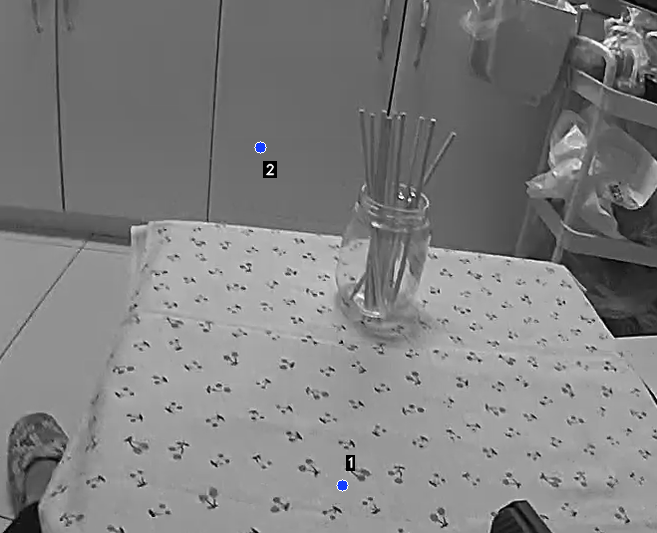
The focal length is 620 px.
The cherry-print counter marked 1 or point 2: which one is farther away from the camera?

Point 2.

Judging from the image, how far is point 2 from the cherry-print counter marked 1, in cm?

104 centimetres.

